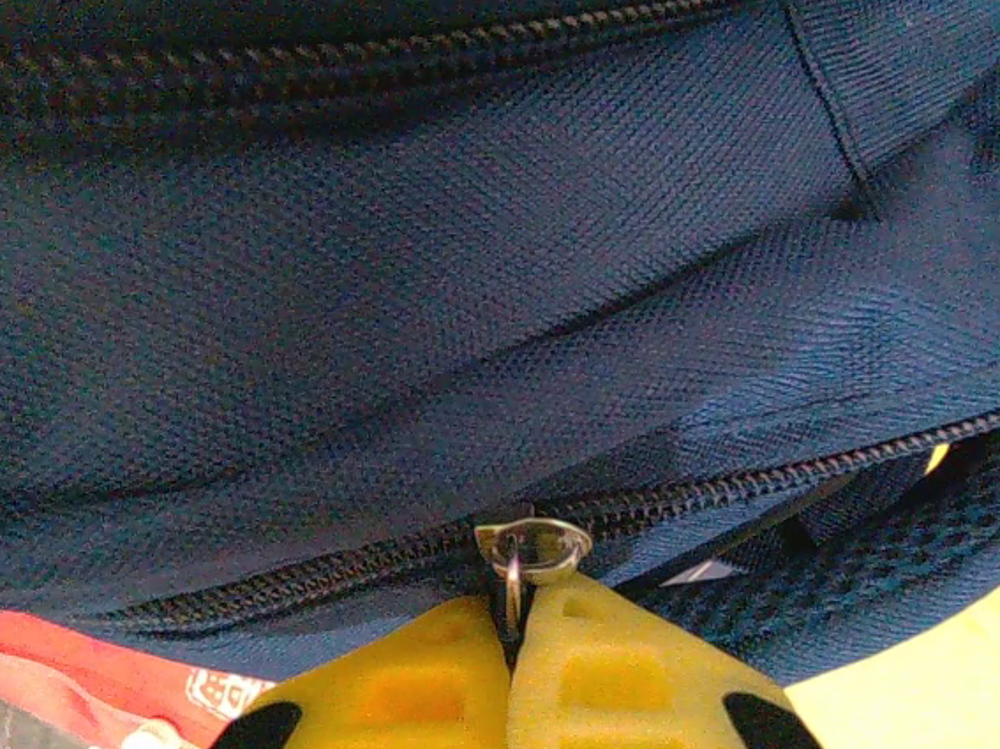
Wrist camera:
Approach-axis distance from fingertips to the zipper near [445, 548], please. Give it in inches.
0.2 in
Please state the horizontal and vertical adjustment that aligns the gripper's axis with the zipper near [445, 548]. Give it in inches.
left 0.4 in / up 0.3 in
